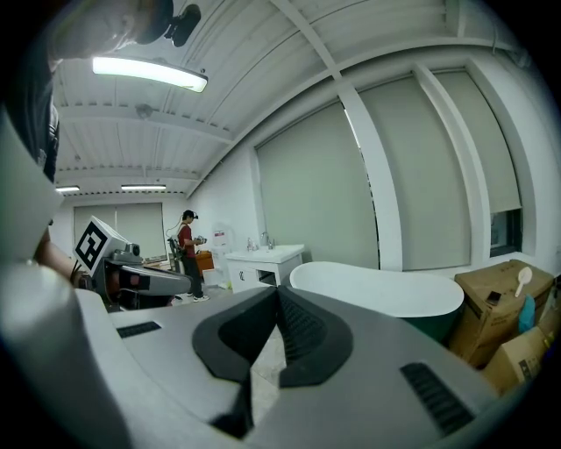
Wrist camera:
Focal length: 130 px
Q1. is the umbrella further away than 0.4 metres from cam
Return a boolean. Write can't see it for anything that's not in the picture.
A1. can't see it

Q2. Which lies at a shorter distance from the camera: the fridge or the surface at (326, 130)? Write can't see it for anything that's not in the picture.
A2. can't see it

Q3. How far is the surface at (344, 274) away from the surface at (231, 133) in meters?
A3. 2.78 metres

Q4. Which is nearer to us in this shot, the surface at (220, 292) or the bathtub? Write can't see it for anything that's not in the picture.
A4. the bathtub

